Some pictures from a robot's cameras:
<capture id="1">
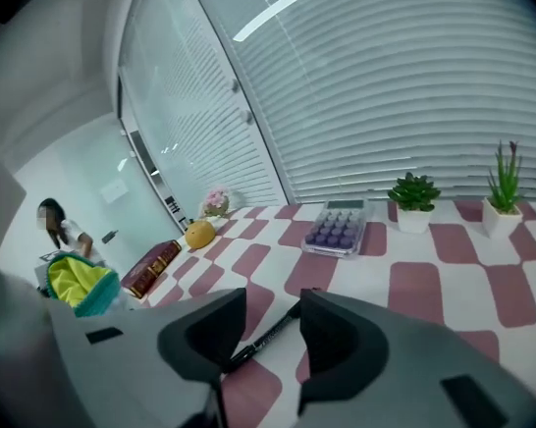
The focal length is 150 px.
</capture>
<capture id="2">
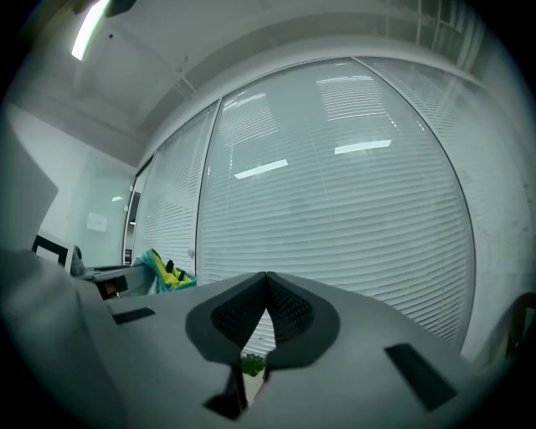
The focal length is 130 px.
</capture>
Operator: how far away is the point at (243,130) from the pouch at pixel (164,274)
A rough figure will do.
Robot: About 27 in apart.
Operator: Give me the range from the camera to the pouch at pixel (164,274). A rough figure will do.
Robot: Its depth is about 6 in.
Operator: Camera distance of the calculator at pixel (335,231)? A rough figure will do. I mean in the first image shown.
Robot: Its depth is about 9 in.
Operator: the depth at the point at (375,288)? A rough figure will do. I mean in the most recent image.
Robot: Its depth is about 10 in.
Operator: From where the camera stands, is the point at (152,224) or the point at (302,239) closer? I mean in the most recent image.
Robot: The point at (302,239), by the look of it.
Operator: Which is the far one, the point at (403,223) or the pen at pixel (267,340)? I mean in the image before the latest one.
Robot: The more distant is the point at (403,223).
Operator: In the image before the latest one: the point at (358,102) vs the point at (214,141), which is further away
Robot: My answer is the point at (214,141).
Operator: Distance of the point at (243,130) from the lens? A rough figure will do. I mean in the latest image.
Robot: About 24 in.
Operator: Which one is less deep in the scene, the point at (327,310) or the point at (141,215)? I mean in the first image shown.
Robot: The point at (327,310) is the nearer one.
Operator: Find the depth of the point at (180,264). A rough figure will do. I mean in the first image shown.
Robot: Somewhere near 16 in.
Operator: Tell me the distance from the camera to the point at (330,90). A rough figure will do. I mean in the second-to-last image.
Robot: 10 in, roughly.
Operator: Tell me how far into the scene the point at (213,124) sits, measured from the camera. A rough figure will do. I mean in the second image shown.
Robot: It's roughly 28 in from the lens.
